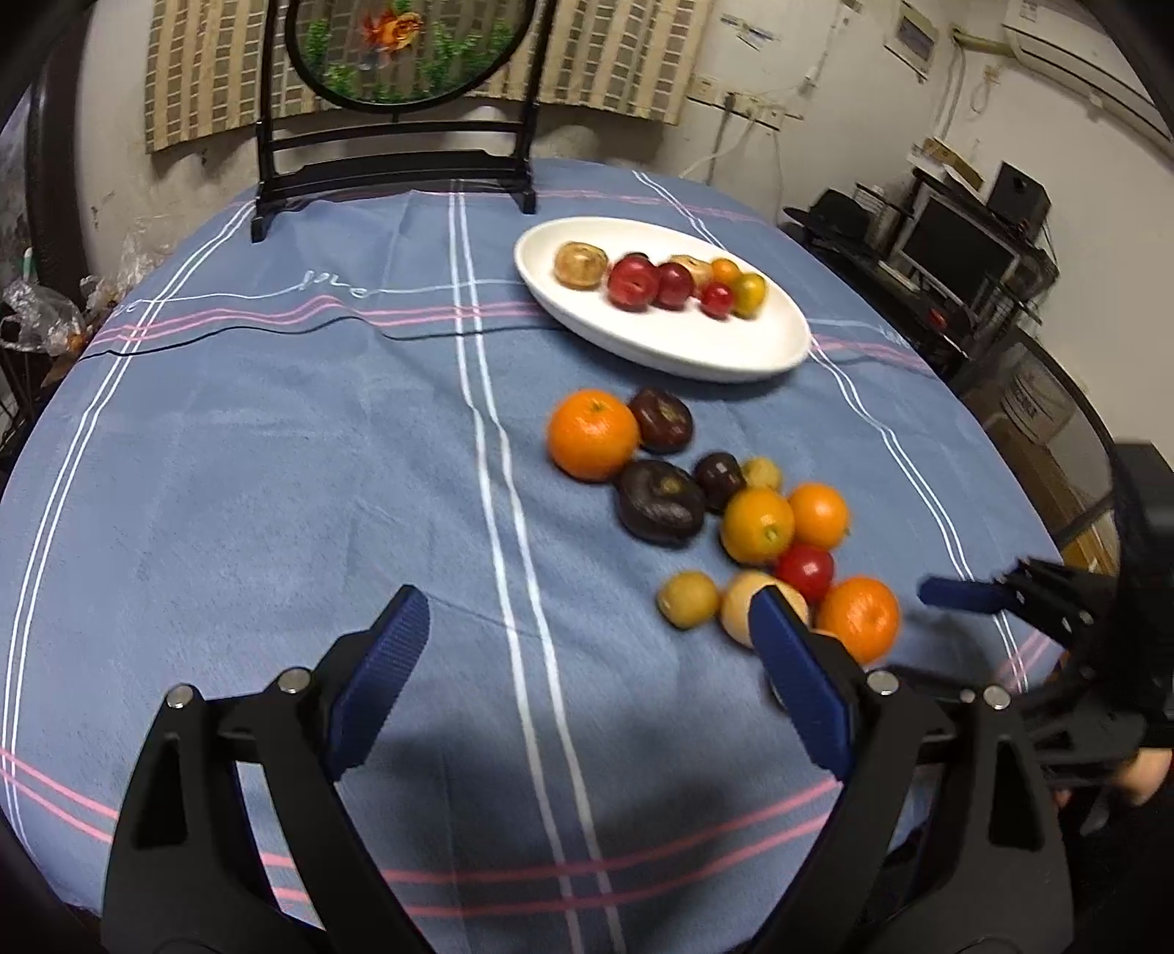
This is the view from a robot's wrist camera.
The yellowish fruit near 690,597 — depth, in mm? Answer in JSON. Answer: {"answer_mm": 176}
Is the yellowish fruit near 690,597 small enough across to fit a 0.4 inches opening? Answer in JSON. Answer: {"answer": false}
